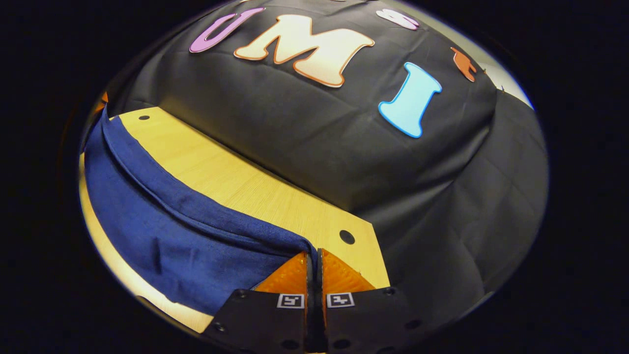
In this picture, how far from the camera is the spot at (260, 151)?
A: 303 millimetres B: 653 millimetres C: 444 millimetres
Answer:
C
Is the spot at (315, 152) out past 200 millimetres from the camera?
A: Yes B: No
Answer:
A
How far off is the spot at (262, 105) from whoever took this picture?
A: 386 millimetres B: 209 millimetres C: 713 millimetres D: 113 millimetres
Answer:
A
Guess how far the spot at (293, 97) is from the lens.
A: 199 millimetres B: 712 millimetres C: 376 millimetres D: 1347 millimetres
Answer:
C
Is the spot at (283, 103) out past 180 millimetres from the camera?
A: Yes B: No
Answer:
A
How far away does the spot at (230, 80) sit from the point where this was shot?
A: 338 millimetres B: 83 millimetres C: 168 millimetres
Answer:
A
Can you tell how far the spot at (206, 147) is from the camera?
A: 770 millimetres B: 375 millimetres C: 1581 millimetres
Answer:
B
